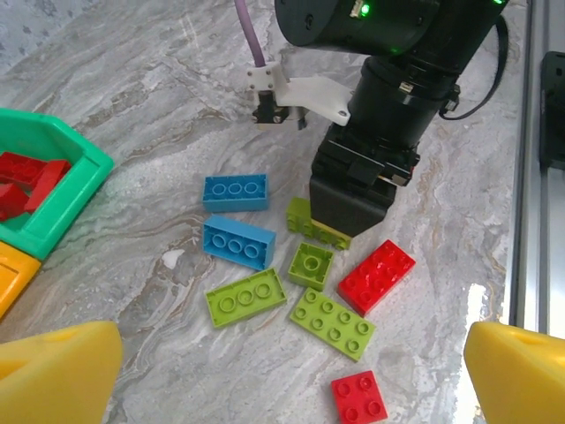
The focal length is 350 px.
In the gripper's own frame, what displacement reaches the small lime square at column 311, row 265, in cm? You'd move 1.8 cm to the right, 10.0 cm down and 18.4 cm forward.
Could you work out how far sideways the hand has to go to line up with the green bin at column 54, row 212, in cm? 21.9 cm to the left, approximately.
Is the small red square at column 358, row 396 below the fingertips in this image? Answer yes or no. Yes.
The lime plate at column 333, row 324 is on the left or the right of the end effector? Going by the photo, right.
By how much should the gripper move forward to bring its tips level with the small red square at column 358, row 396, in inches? Looks like 3.7 in.
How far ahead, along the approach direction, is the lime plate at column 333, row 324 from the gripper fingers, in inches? Looks like 5.7 in.
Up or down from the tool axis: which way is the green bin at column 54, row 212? To aim directly at the green bin at column 54, row 212, the end effector must shift, in its own frame, down.
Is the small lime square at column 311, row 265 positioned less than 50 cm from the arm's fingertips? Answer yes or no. Yes
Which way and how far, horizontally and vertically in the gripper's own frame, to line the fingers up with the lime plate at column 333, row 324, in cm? To center the lime plate at column 333, row 324 on the tool axis, the gripper moves 3.4 cm to the right and 13.0 cm down.
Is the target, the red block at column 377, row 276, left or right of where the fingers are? Right, no doubt.
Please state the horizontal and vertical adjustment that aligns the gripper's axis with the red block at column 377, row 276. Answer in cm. To center the red block at column 377, row 276 on the tool axis, the gripper moves 7.3 cm to the right and 10.1 cm down.
